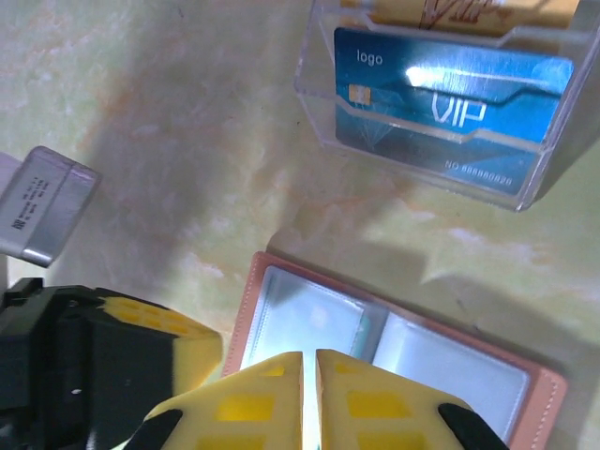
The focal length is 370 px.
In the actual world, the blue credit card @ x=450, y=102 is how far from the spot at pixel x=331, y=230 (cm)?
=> Close to 8.7 centimetres.
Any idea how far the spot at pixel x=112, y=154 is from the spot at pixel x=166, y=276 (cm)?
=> ~11.4 centimetres
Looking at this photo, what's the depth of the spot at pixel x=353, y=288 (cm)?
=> It's 19.2 centimetres away.
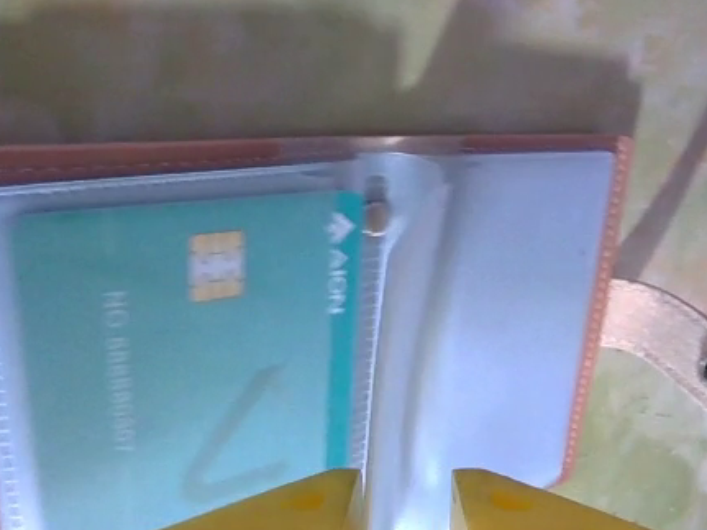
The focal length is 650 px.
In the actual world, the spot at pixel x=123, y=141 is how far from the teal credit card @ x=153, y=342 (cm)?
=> Close to 3.0 centimetres.
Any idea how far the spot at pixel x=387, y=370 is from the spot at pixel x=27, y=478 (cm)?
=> ~6.4 centimetres
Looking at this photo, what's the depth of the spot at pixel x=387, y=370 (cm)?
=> It's 12.8 centimetres away.
